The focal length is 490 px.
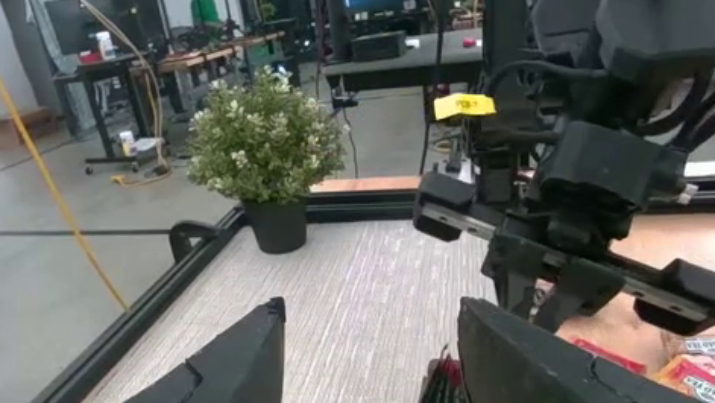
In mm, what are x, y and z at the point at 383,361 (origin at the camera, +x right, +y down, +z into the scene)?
(21, 135, 413)

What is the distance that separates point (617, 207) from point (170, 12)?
5463 millimetres

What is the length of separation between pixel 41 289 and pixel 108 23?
2605 millimetres

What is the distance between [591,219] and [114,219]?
3.410 m

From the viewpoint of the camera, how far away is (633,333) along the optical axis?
1.354 feet

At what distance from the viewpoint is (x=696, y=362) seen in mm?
365

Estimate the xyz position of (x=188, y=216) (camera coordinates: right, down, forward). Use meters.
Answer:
(-1.087, 0.098, 3.088)

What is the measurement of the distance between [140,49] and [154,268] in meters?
2.642

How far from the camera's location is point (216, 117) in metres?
0.545

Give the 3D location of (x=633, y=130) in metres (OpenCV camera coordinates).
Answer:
(0.156, -0.040, 0.293)

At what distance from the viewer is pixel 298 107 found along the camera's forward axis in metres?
0.551

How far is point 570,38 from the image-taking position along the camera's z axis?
0.312 metres

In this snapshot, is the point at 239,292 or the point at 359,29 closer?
the point at 239,292

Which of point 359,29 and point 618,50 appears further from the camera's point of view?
point 359,29

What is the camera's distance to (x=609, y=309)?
447 millimetres

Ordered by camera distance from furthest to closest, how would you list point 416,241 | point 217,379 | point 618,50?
point 416,241 → point 618,50 → point 217,379

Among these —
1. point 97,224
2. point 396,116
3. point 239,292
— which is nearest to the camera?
point 239,292

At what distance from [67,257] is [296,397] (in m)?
2.880

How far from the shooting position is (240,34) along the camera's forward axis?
203.84 inches

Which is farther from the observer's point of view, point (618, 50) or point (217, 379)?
point (618, 50)

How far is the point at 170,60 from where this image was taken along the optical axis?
4.433m

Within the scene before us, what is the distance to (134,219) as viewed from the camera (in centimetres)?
315.2

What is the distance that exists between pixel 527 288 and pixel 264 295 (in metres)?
0.317
